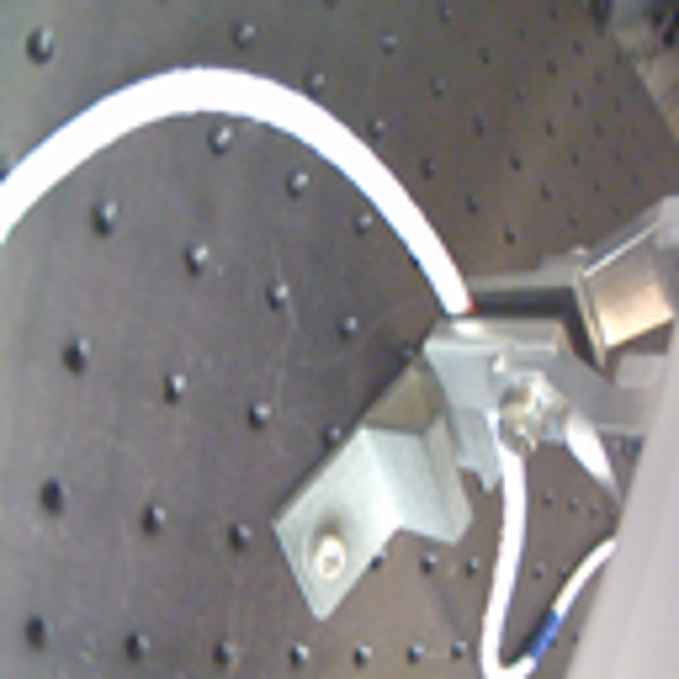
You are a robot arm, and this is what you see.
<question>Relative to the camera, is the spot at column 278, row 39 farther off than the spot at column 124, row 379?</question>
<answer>yes</answer>
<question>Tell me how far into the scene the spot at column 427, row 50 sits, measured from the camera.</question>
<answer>19.0 centimetres</answer>
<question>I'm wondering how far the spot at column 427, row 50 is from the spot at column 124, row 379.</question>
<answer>13.6 centimetres</answer>
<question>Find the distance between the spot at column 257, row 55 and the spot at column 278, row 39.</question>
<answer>0.9 centimetres</answer>
